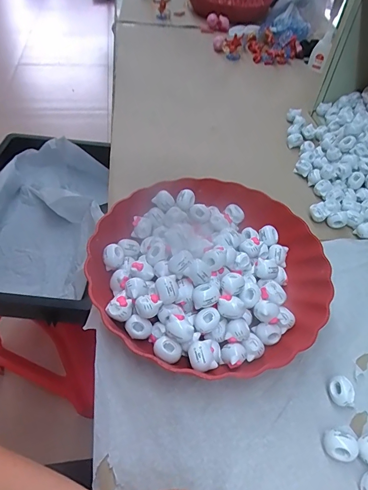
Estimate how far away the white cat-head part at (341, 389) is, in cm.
31.5
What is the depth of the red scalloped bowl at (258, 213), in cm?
37.0
